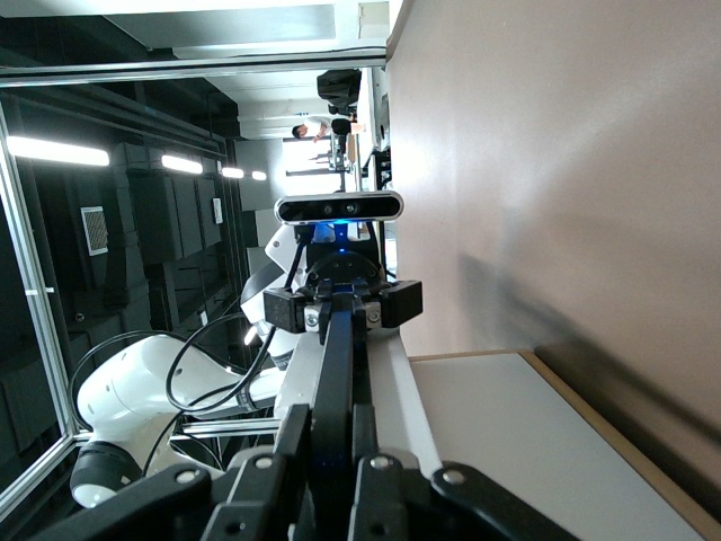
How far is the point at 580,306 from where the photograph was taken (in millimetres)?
319

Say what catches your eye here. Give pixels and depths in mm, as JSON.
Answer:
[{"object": "bar", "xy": [335, 366], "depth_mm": 187}]

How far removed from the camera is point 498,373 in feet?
1.18

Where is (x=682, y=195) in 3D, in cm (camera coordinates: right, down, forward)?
(16.0, -3.9, 21.7)

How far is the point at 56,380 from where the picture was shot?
53.14 inches

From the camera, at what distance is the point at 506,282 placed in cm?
46.5

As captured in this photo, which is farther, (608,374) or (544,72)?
(544,72)

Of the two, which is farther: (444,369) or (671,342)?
(444,369)

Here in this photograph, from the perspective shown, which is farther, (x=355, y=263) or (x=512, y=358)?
(x=512, y=358)

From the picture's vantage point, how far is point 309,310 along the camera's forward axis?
0.31 m

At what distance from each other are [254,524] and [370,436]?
0.05 metres

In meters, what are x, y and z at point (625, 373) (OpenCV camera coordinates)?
(0.163, 0.063, 0.269)

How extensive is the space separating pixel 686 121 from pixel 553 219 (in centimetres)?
14.5

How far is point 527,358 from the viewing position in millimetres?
387

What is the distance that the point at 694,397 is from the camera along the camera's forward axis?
217 millimetres

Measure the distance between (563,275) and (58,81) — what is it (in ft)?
4.73

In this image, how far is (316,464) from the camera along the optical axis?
13.4 centimetres

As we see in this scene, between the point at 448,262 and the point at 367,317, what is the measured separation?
450 mm
